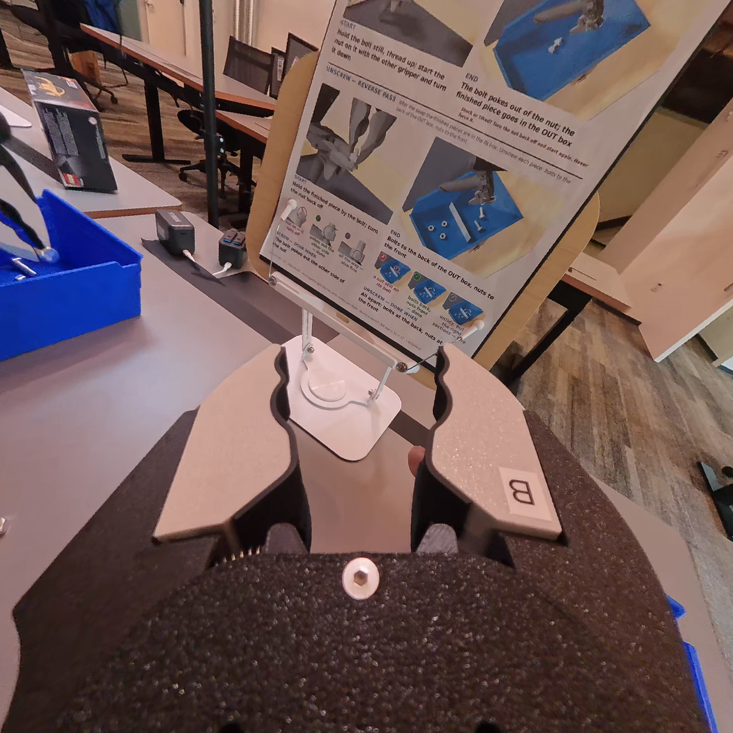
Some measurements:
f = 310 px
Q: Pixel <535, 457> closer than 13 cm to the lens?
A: yes
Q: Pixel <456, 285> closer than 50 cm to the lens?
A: yes
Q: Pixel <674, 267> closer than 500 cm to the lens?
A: yes
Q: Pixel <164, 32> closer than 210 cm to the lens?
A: no
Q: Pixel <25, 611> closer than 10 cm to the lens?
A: no
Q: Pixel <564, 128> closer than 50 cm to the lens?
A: yes
